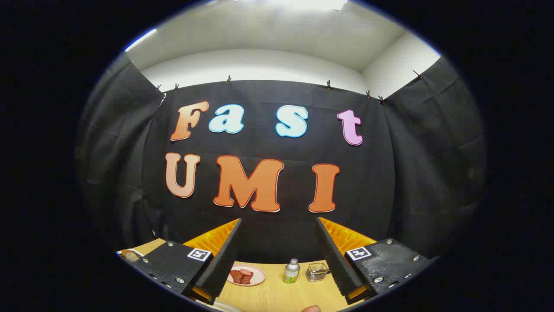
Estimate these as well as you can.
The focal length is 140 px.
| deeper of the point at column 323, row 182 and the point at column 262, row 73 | The point at column 262, row 73 |
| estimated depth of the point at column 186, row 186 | 718 mm |
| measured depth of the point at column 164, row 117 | 811 mm |
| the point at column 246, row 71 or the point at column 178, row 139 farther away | The point at column 246, row 71 |
